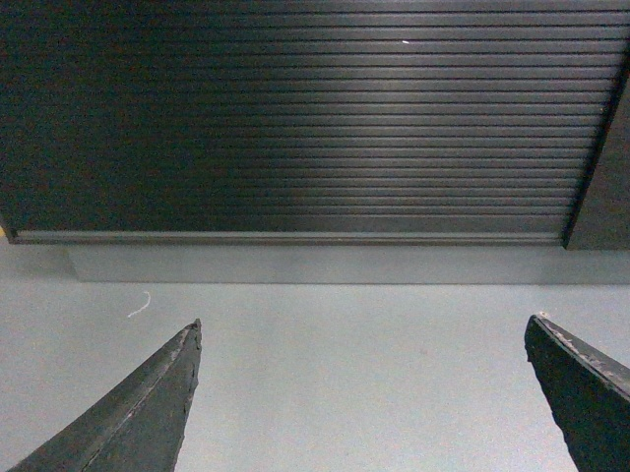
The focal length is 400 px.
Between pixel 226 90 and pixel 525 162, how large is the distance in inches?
24.55

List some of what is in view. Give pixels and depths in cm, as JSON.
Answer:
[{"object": "small white scrap", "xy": [145, 306], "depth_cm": 100.4}]

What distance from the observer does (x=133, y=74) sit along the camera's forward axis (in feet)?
2.435

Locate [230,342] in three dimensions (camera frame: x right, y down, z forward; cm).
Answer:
(-20.7, 22.7, 89.2)

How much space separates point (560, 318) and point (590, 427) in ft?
3.361

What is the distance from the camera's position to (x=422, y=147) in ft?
2.680

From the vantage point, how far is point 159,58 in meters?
0.729

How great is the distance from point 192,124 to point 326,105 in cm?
27.1

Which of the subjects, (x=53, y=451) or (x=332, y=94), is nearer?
(x=53, y=451)

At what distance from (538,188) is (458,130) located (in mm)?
231

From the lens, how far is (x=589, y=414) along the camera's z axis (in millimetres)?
77

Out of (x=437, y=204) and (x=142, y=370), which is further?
(x=437, y=204)

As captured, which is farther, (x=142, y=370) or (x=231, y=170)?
(x=231, y=170)

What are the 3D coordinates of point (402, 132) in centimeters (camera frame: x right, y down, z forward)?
(16.0, -22.3, 80.2)

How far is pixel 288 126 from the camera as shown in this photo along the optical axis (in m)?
0.798

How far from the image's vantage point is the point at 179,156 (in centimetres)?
83.2

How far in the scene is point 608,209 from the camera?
2.828 ft

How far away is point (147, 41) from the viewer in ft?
2.341
